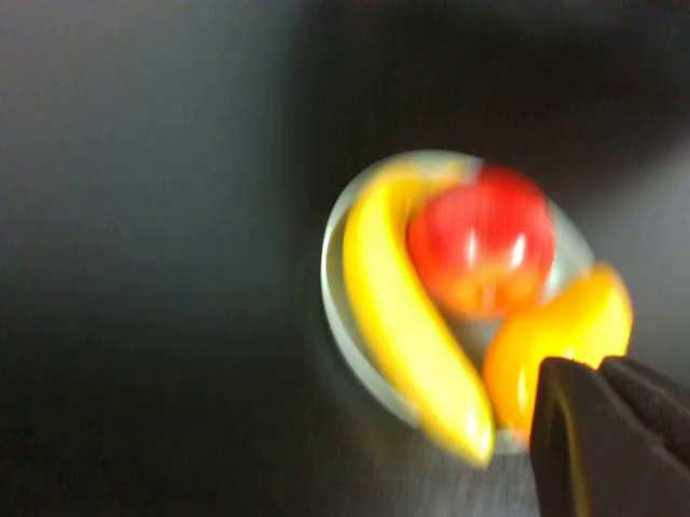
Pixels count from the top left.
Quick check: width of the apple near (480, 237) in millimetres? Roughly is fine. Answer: 79 mm
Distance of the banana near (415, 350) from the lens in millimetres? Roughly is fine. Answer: 321 mm
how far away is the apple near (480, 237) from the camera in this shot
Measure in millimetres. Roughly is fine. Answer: 334 mm
